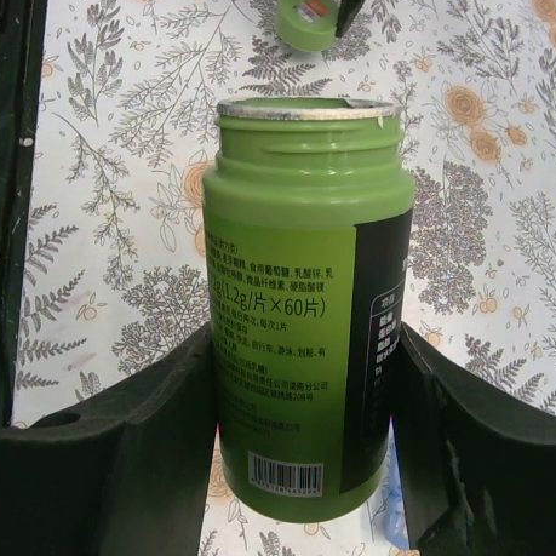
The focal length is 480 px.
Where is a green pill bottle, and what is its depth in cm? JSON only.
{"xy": [309, 193], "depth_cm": 9.0}
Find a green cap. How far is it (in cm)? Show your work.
Location: (307, 11)
Edges: (276, 15), (335, 21)
Size in the image = √((335 − 276)² + (21 − 15)²) = 59 px
Actual size ≈ 4.4 cm
Depth = focal length × actual size ÷ size in the image = 480 × 4.4 ÷ 59 = 35.8 cm
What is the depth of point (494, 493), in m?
0.063
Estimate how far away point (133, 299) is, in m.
0.297
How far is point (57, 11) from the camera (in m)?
0.337
